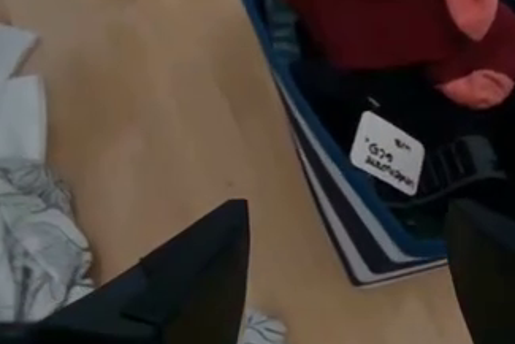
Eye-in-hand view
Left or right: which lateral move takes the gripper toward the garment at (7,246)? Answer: Left
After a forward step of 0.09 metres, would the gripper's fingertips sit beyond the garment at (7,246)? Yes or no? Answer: No
